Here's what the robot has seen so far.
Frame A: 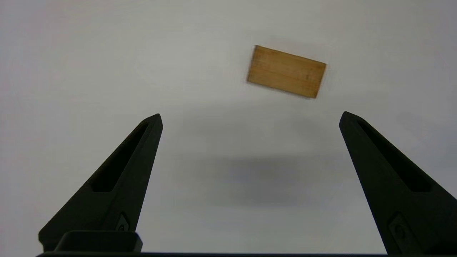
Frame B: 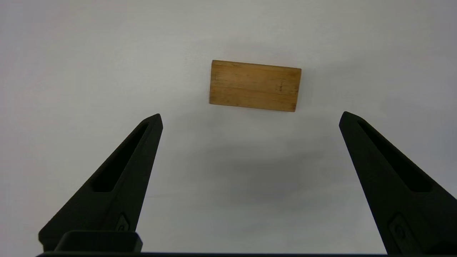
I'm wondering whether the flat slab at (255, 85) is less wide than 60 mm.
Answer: yes
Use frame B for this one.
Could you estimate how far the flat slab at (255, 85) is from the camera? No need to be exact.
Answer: Roughly 174 mm from the viewpoint.
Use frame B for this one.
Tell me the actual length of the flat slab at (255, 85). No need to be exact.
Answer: 66 mm or so.
